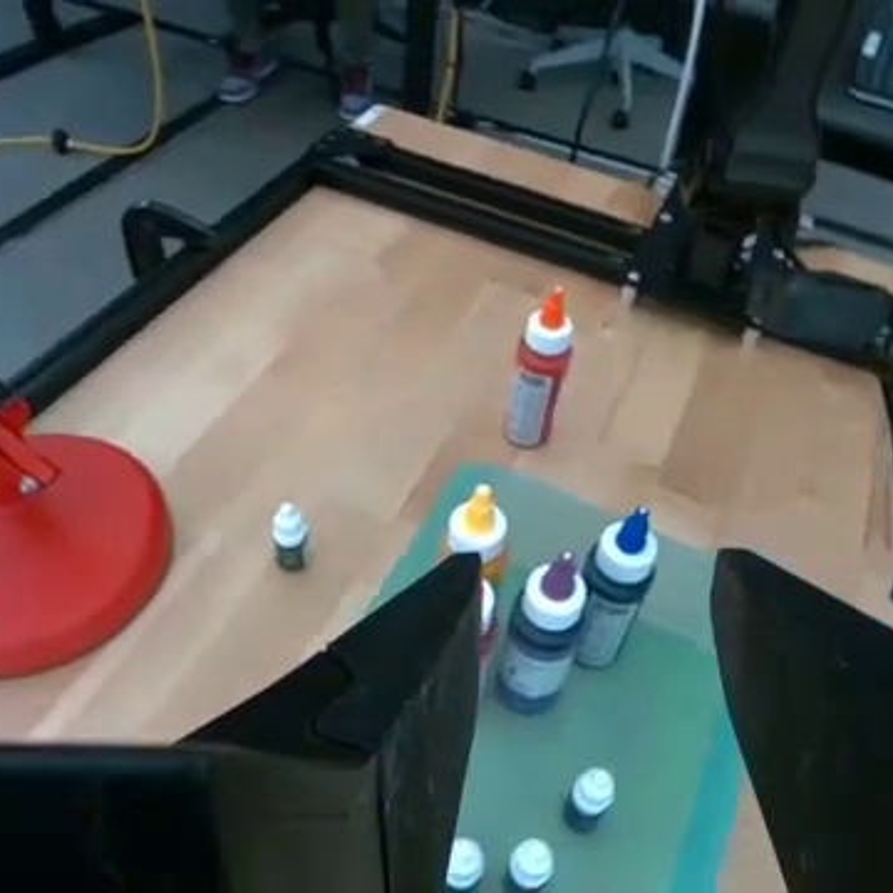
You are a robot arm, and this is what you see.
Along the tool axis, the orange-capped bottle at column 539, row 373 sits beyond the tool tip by 0.39 metres.
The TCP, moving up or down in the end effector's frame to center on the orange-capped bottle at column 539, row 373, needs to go 0.07 metres down.
